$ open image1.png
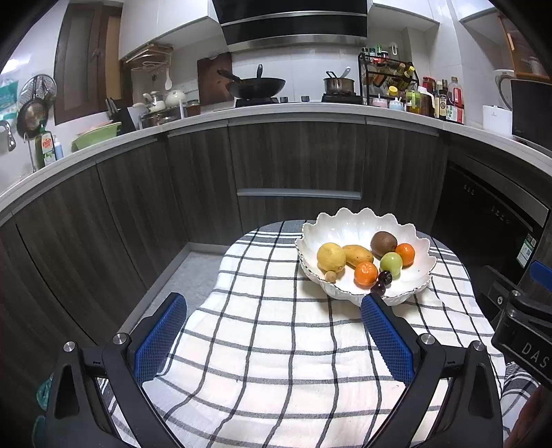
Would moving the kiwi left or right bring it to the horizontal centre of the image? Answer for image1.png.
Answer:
Left
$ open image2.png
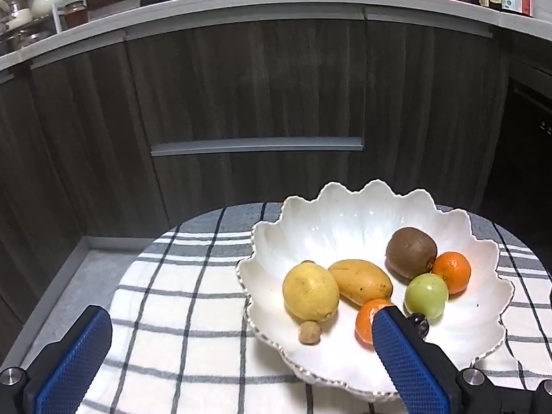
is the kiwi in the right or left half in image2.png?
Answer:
Right
